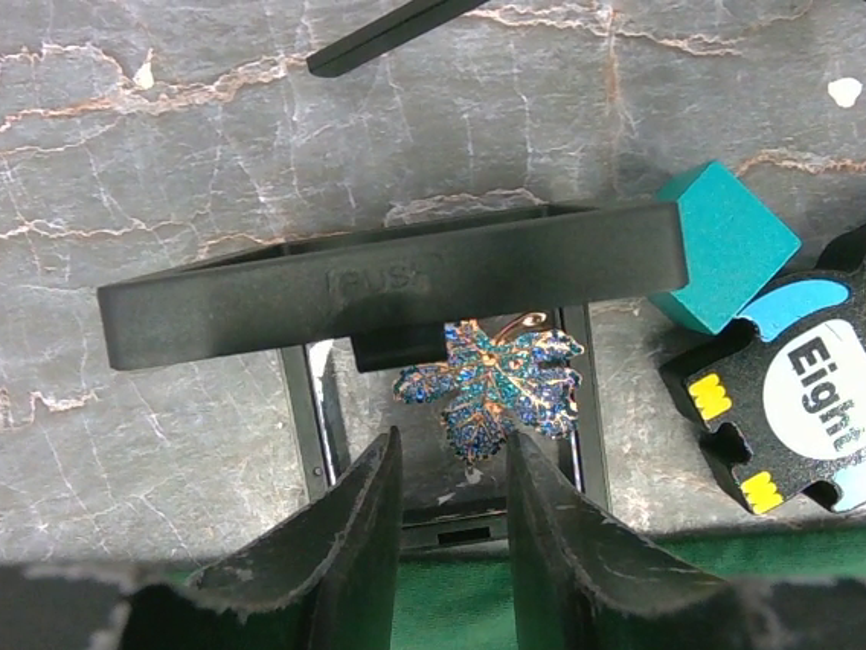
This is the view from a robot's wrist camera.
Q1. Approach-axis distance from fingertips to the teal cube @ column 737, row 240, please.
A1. 20 mm

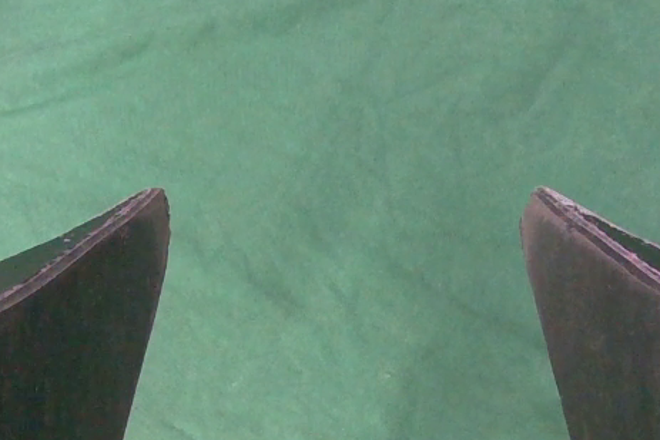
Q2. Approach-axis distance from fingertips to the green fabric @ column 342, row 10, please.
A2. 139 mm

